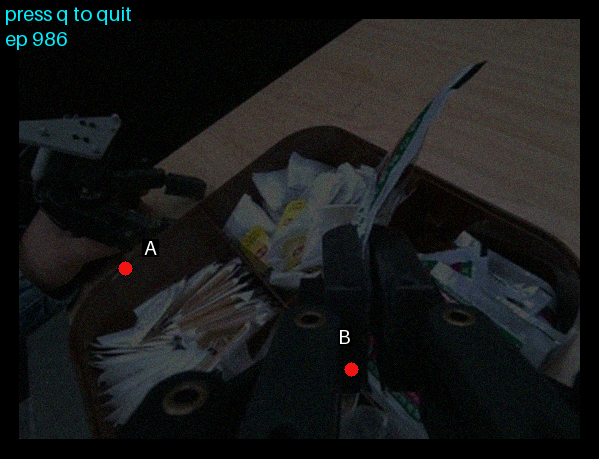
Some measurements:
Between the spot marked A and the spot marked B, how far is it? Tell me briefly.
Looks like 26.6 cm.
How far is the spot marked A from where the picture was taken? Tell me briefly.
Its depth is about 30.4 cm.
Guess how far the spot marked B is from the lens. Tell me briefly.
Depth: 8.0 cm.
